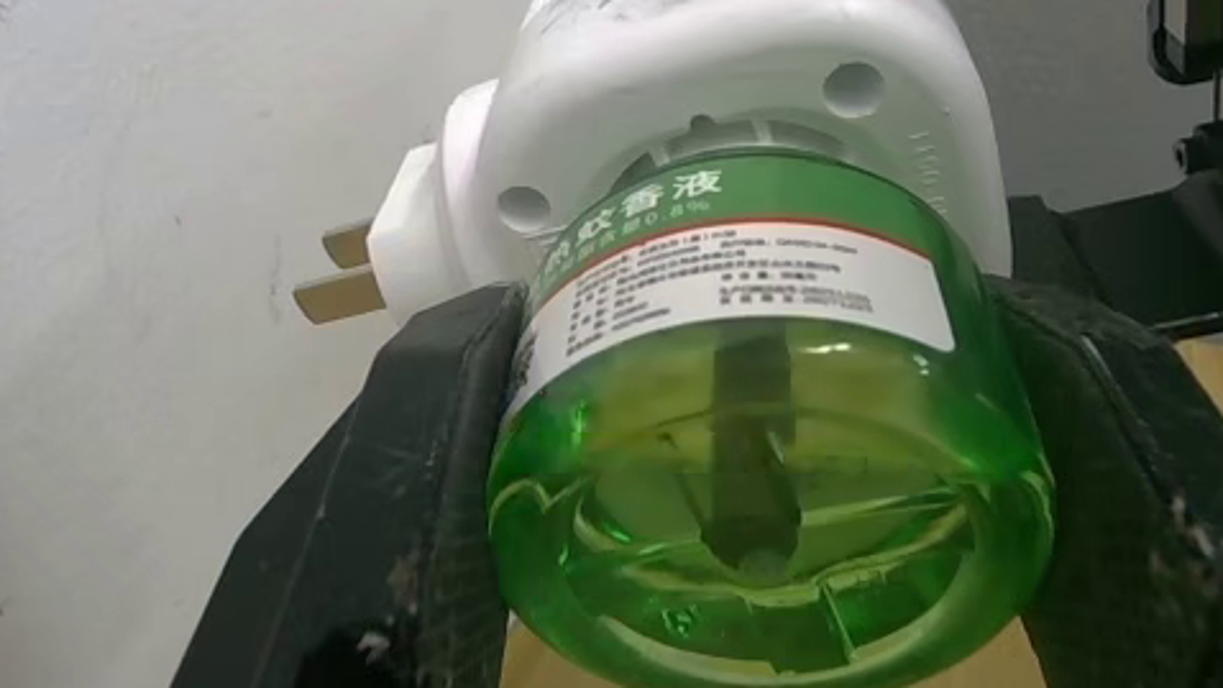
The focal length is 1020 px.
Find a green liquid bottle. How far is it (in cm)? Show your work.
Position in the image: (768, 489)
Edge pixels: (505, 429), (1034, 429)
Apparent size = 1034 − 505 = 529 px
Real size ≈ 3.8 cm
Depth = focal length × real size / apparent size = 1020 × 3.8 / 529 = 7.3 cm
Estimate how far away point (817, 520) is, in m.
0.07
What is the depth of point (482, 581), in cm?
7.1
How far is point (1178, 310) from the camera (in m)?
0.13
